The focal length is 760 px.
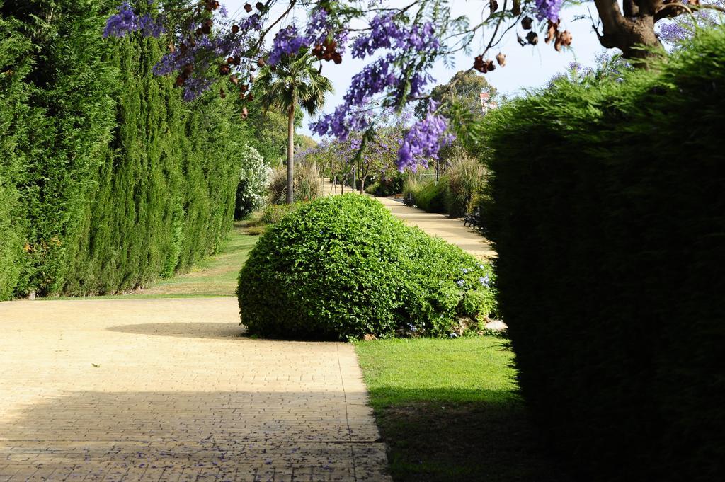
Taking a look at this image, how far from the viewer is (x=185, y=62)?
18.8ft

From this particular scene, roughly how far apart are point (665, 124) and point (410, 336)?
6451mm

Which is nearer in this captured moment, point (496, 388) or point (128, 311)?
point (496, 388)

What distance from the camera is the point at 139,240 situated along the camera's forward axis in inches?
622

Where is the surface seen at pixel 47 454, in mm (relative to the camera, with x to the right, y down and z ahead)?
(-1956, 1326, 4727)

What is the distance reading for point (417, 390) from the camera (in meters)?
6.55

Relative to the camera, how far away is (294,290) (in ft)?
28.7

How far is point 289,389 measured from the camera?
6594 mm

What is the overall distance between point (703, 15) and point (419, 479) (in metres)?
2.98

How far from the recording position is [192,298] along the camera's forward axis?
1430 cm

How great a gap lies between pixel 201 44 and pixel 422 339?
454cm

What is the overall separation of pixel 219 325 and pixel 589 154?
7984 mm

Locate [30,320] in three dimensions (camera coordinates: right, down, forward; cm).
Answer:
(-449, 108, 1032)

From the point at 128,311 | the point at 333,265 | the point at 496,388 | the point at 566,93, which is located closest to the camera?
the point at 566,93

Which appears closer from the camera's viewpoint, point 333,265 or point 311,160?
point 333,265

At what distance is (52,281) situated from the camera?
13438mm

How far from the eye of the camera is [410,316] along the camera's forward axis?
8961 mm

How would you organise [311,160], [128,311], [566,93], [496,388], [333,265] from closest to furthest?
[566,93] < [496,388] < [333,265] < [128,311] < [311,160]

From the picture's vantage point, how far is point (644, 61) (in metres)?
3.40

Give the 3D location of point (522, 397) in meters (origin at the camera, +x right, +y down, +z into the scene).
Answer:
(1.05, 1.03, 4.99)

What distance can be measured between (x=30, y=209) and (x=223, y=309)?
355 centimetres

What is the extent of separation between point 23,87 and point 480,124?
9756 millimetres
